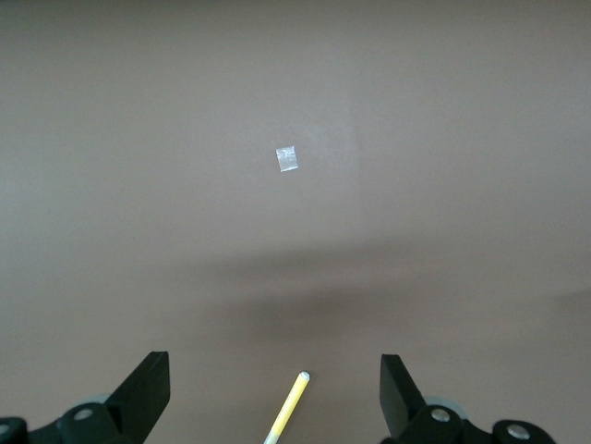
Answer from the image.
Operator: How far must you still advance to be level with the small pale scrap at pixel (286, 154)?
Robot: Approximately 32.1 cm.
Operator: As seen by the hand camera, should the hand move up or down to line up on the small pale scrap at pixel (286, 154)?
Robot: Up.
